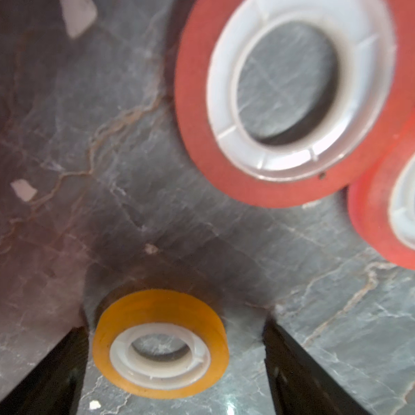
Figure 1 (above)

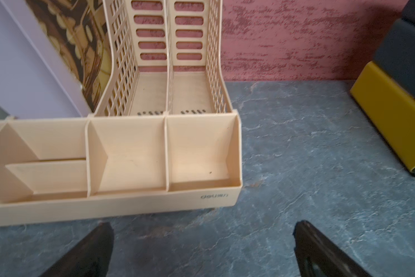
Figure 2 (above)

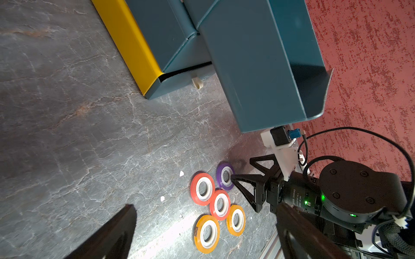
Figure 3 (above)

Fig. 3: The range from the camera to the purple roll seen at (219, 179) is 308 millimeters.
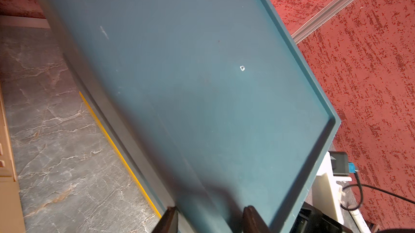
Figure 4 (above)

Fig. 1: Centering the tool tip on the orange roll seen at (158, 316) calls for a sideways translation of 6 millimeters left.
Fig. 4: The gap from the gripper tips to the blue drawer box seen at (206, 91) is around 71 millimeters.
